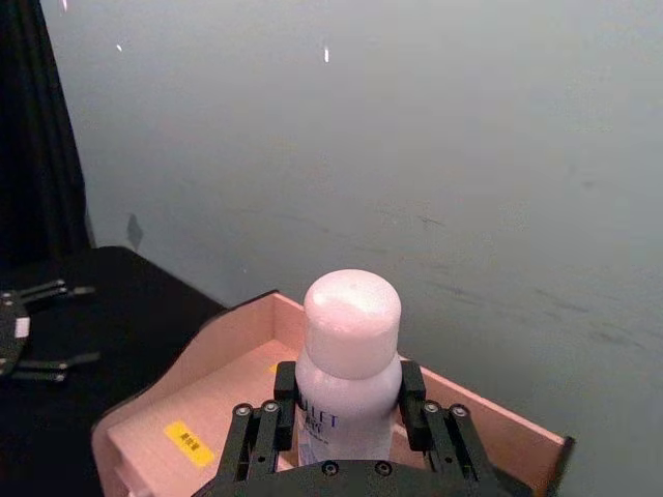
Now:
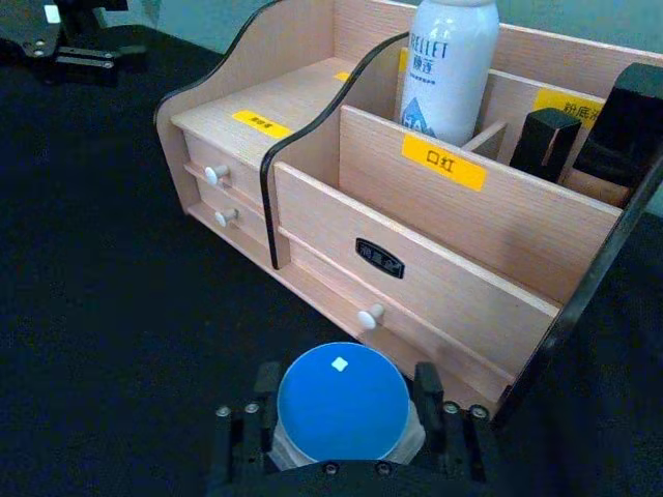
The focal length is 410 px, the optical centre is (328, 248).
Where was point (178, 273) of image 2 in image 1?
out of view
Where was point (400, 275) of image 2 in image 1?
out of view
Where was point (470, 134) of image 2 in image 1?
hidden
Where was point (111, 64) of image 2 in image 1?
[63, 376]
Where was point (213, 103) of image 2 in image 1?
[152, 409]
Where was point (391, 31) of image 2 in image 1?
hidden
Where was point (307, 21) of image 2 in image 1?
[248, 321]
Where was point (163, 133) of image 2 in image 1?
[97, 445]
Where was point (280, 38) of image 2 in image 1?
[222, 340]
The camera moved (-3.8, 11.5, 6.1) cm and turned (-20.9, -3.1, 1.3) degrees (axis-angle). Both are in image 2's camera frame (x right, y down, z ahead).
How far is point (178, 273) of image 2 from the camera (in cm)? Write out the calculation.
In image 1: out of view, so can't triangulate
Depth: about 29.4 cm
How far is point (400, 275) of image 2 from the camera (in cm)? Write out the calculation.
In image 1: out of view, so can't triangulate
Depth: about 20.0 cm
